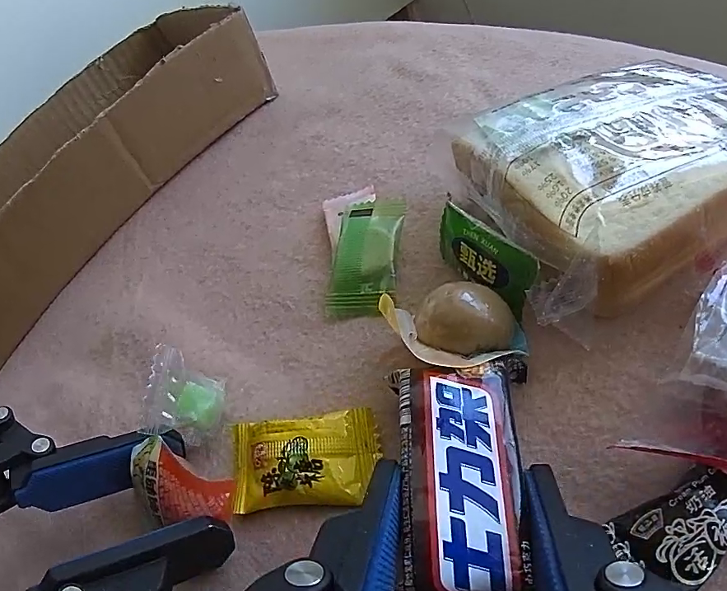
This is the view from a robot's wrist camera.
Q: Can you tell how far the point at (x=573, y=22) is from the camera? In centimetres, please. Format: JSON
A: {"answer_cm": 56.6}
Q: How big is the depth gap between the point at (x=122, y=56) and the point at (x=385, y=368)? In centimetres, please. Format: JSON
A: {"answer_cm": 20.3}
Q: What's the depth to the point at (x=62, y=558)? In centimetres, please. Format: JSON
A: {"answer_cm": 14.7}
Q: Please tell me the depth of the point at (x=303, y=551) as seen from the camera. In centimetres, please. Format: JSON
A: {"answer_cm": 12.5}
